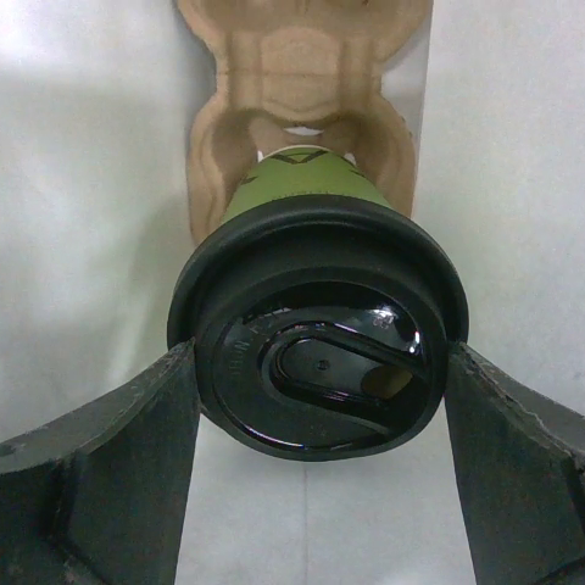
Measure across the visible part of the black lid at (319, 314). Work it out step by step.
Real span ≈ 7.6 cm
Edge pixels: (267, 451), (363, 201)
Apparent span = √((363 − 267)² + (451 − 201)²) = 268 px
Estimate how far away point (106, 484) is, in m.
0.079
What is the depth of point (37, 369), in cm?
27.9
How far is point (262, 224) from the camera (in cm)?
13.4
